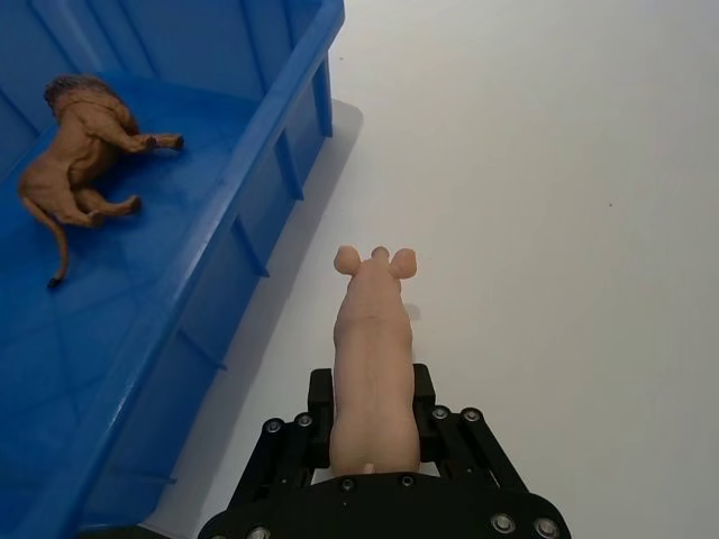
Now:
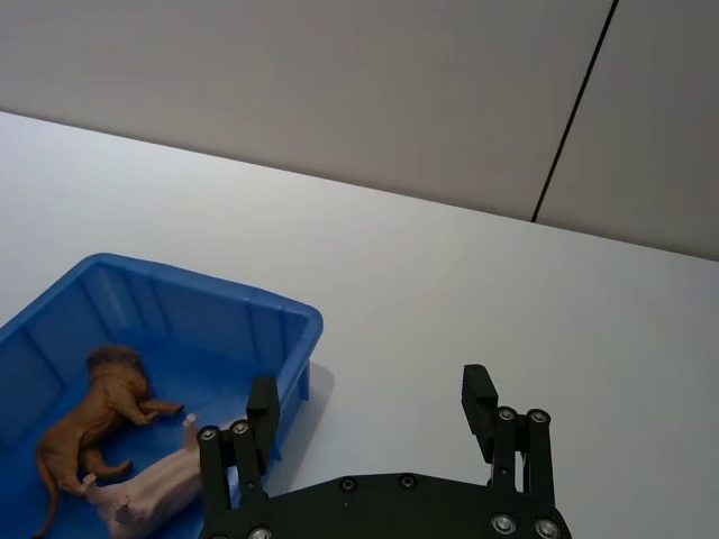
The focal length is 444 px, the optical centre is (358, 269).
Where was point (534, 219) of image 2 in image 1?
out of view
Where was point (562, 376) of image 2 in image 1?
[654, 102]
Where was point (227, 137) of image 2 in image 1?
out of view
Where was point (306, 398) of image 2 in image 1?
[328, 134]
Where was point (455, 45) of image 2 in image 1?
out of view
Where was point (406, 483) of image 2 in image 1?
on the gripper
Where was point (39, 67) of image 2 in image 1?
out of view
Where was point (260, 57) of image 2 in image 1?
out of view
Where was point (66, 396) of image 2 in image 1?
[45, 147]
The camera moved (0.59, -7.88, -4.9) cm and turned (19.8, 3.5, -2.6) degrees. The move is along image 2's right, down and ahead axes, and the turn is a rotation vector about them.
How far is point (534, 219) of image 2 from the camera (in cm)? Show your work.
Same point in image 1: out of view, so can't triangulate
Depth ~ 48.2 cm
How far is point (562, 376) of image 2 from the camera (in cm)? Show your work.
Same point in image 1: (654, 102)
Lens distortion: small
With the camera's turn undone = (654, 102) rotated by (-19.8, -3.5, 2.6) degrees = (604, 277)
Disparity in y = 277 - 376 = -99 px
Pixels from centre = 277 - 269 = 8 px
Depth = (focal length * move down - pixels from centre * move ahead) / disparity = (444 * (-7.88) - 8 * (-4.9)) / (-99) = (-3498.72 - (-39.2)) / (-99) = -3459.52 / (-99) = 34.9 cm
